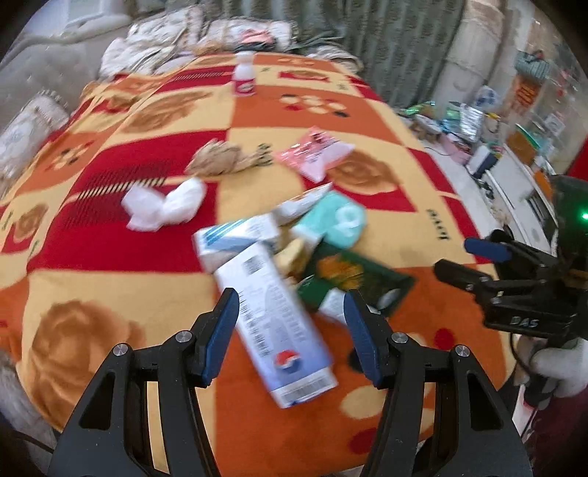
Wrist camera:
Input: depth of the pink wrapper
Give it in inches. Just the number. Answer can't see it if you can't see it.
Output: 10.4
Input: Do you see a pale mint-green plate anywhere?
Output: no
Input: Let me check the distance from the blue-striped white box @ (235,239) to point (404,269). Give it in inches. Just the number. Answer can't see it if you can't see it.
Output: 7.0
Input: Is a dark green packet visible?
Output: yes
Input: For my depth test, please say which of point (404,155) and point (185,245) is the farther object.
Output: point (404,155)
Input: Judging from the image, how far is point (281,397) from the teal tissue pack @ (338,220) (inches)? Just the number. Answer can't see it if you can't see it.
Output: 6.4
